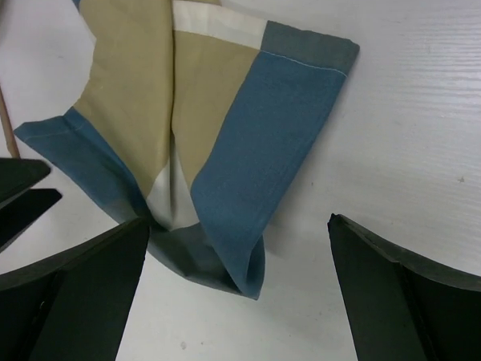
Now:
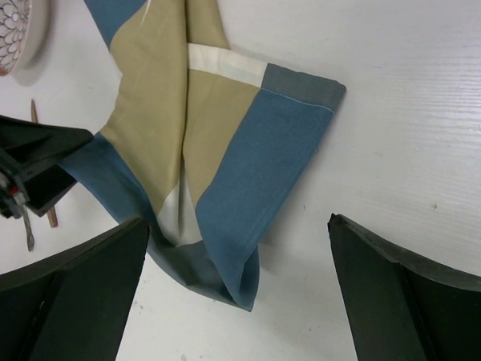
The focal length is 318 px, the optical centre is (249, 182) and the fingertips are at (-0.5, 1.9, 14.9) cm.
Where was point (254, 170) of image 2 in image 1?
[257, 145]
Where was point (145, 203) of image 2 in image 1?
[131, 184]
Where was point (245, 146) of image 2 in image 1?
[245, 117]
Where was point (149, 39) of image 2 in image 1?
out of view
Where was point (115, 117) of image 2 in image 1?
[91, 89]
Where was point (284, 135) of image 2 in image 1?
[291, 104]
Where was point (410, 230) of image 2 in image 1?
[432, 206]
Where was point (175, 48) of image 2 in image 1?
[158, 6]
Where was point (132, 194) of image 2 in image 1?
[116, 175]
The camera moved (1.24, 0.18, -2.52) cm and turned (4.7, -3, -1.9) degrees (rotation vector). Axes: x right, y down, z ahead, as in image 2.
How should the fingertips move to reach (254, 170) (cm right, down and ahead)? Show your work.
In image 1: (257, 145)
Lens distortion: small
With the camera's turn undone = (257, 145) rotated by (-4.7, 3, 1.9) degrees = (274, 172)
Parallax in x = 274 − 254 = 20 px
Pixels from centre = 274 − 249 = 25 px
Depth = (focal length × move right − pixels from centre × move ahead) ÷ parallax = (318 × 1.24 − 25 × (-2.52)) ÷ 20 = (394.32 − (-63)) ÷ 20 = 457.32 ÷ 20 = 22.9 cm
Right of the camera = (x − centre x) × depth ÷ focal length = (254 − 249) × 22.9 ÷ 318 = 0.4 cm
Down from the camera = (y − centre y) × depth ÷ focal length = (170 − 182) × 22.9 ÷ 318 = -0.9 cm
Offset = (right, down, depth) − fingertips = (0.4, -0.9, 22.9) − (-0.5, 1.9, 14.9) = (0.9, -2.8, 8.0) cm
Between the fingers? no
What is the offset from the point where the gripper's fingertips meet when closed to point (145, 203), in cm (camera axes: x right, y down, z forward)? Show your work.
In image 1: (131, 184)
Lens distortion: small
With the camera's turn undone = (131, 184) rotated by (-4.7, 3, 1.9) degrees = (149, 206)
Parallax in x = 149 − 145 = 4 px, too small to triangulate
Depth ≈ 31.6 cm
Right of the camera = (x − centre x) × depth ÷ focal length = (145 − 249) × 31.6 ÷ 318 = -10.3 cm
Down from the camera = (y − centre y) × depth ÷ focal length = (203 − 182) × 31.6 ÷ 318 = 2.1 cm
Offset = (right, down, depth) − fingertips = (-10.3, 2.1, 31.6) − (-0.5, 1.9, 14.9) = (-9.8, 0.2, 16.7) cm
Between the fingers? no
